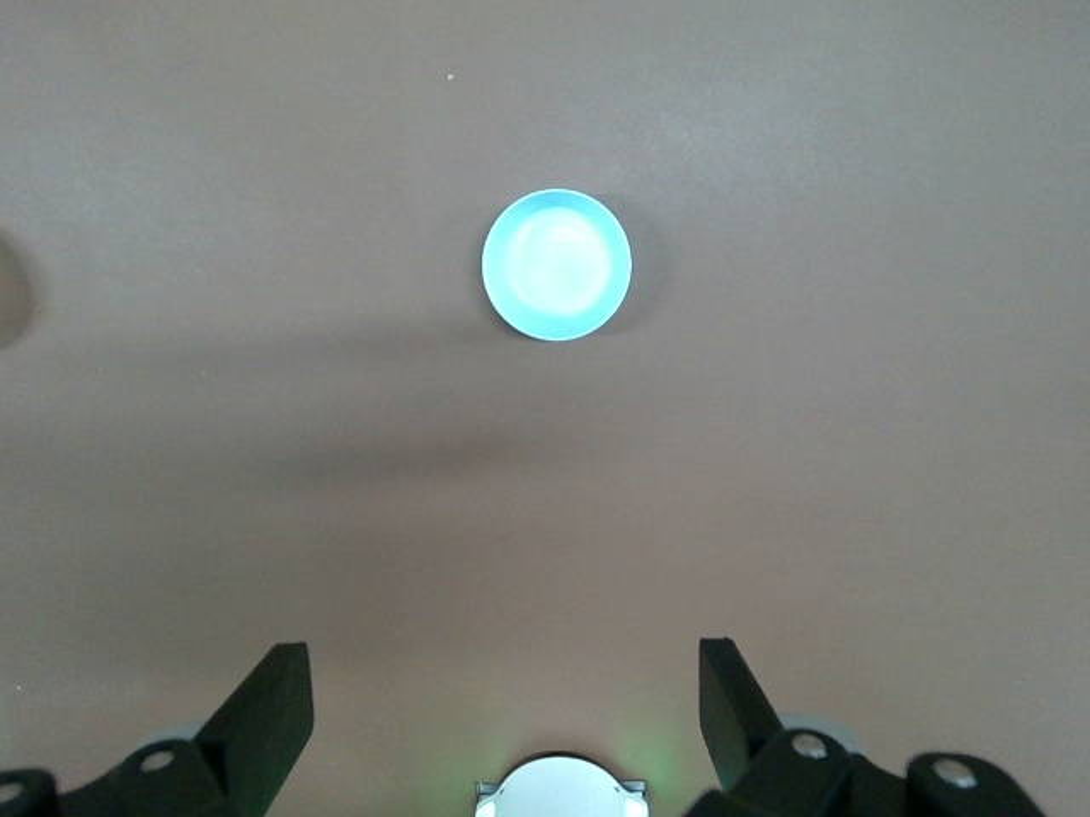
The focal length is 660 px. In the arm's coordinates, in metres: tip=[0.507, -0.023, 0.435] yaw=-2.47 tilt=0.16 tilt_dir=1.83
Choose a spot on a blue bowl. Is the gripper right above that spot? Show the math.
Blue bowl: pixel (557, 256)
Spot straight below the gripper: (563, 349)
Gap right in the image ≈ -0.004 m
Gap up in the image ≈ 0.081 m
Image right, in the arm's axes = (cos(yaw), sin(yaw)) = (cos(-2.47), sin(-2.47)) = (-0.783, -0.622)
Image up, in the arm's axes = (-sin(yaw), cos(yaw)) = (0.622, -0.783)
Move = gap right · image right + gap up · image up = -0.004 · (-0.783, -0.622) + 0.081 · (0.622, -0.783) = (0.054, -0.061) m
New position = tip + move = (0.507, -0.023) + (0.054, -0.061) = (0.561, -0.084) m
Distance to move = √(0.054² + (-0.061)²) = 0.081 m
Lined up (within 0.02 m)? 0.081 ≥ 0.02, so no
